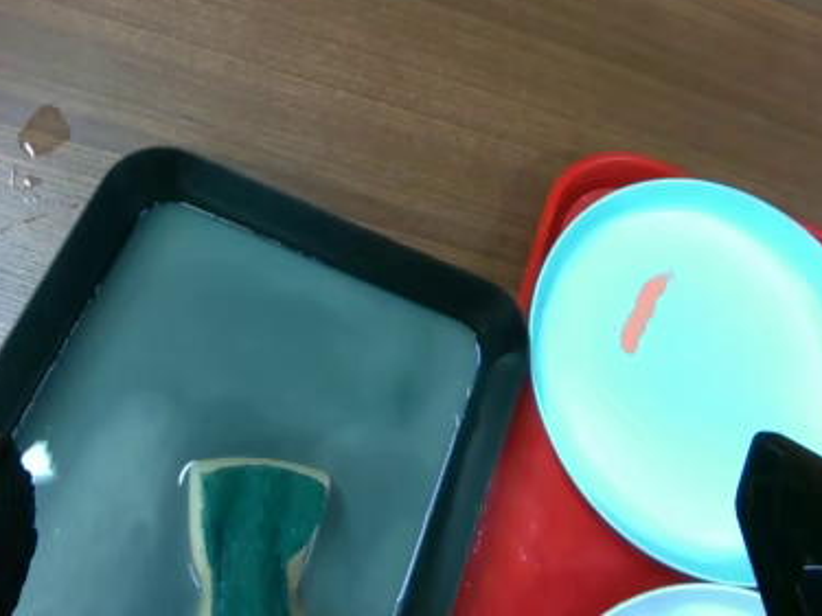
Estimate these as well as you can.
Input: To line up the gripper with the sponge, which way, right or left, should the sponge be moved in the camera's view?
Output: right
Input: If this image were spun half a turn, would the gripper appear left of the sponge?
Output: yes
